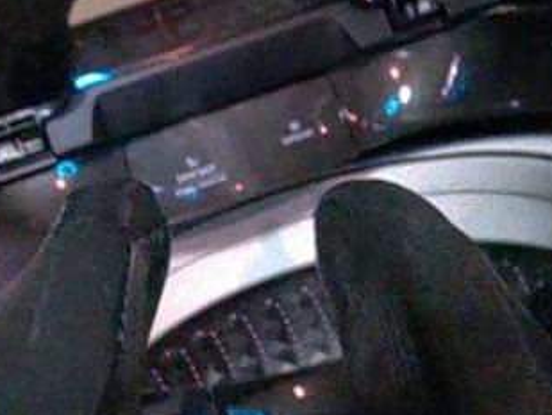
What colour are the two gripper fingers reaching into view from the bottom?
Black
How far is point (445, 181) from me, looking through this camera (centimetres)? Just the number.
63.9
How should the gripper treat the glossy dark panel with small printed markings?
Touch it gently, avoid scratching it
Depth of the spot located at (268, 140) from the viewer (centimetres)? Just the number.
60.4
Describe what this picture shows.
A blurry, tilted close-up shows two dark gripper fingers in front of a glossy dark panel with small markings and coloured glints, a curved silvery band and a dark textured surface.
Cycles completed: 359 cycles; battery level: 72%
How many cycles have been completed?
359 cycles have been completed.
